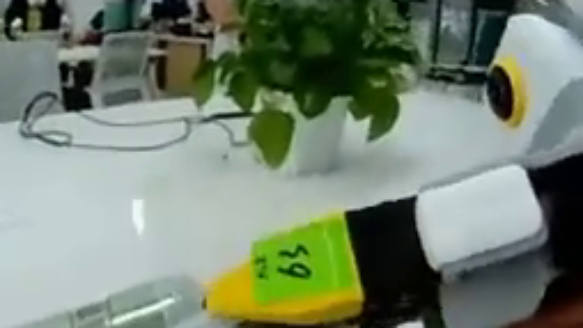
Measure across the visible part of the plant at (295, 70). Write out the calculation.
Physical span ~ 26.7 cm
Endpoints: (231, 51), (398, 101)
Span in pixels = sqrt((398 - 231)**2 + (101 - 51)**2) = 174 px
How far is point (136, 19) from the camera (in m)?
3.81
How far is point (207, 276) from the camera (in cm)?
45.6
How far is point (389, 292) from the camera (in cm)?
12.0
